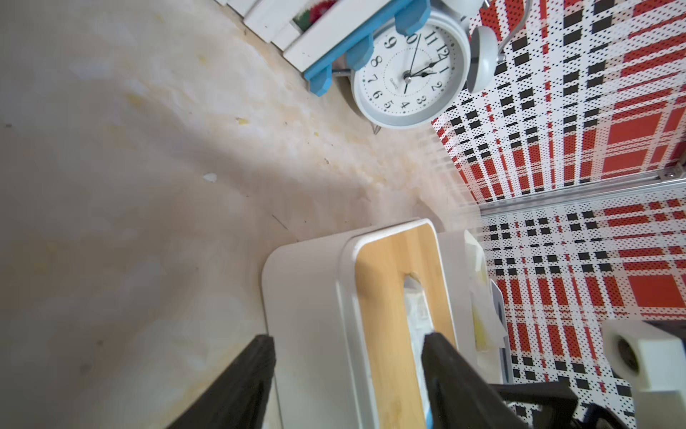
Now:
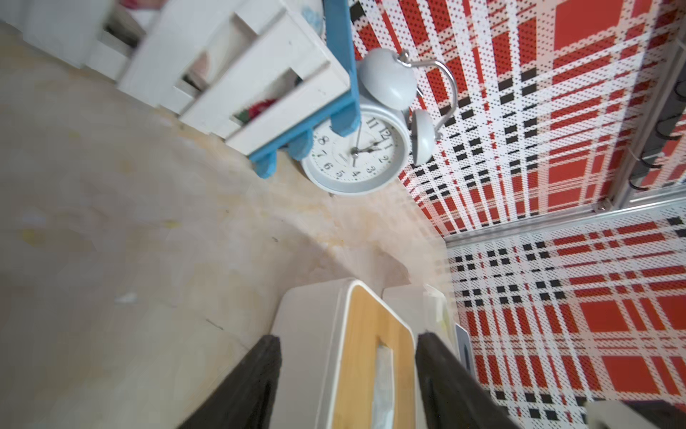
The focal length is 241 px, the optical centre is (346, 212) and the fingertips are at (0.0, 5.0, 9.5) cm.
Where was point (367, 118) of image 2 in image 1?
[427, 30]
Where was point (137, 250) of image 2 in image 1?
[215, 137]
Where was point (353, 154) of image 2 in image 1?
[405, 79]
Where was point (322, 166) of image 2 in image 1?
[371, 94]
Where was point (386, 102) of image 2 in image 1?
[453, 5]
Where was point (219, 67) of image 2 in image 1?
out of view
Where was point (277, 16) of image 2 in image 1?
out of view
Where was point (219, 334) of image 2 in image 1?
[283, 232]
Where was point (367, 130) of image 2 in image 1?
[424, 48]
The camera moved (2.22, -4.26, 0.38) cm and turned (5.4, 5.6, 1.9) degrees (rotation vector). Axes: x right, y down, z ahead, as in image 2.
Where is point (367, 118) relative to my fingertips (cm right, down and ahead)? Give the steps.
Same point in image 1: (427, 30)
Lens distortion: small, but non-square pixels can throw off triangulation
Depth by eye ≈ 20.4 cm
Right of the camera ≈ 1.8 cm
Down from the camera ≈ -7.4 cm
From the fingertips = (right, down, depth) - fingertips = (1.8, -7.4, 20.4) - (0.0, 5.0, 9.5) = (1.8, -12.4, 10.9) cm
Between the fingers? no
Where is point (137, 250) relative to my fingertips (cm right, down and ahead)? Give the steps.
Same point in image 1: (215, 137)
Lens distortion: small, but non-square pixels can throw off triangulation
Depth by eye ≈ 12.6 cm
Right of the camera = (x - centre x) · depth / focal length = (137 - 346) · 12.6 / 241 = -10.9 cm
Down from the camera = (y - centre y) · depth / focal length = (250 - 212) · 12.6 / 241 = 2.0 cm
From the fingertips = (right, down, depth) - fingertips = (-10.9, 2.0, 12.6) - (0.0, 5.0, 9.5) = (-10.9, -3.0, 3.1) cm
Between the fingers? no
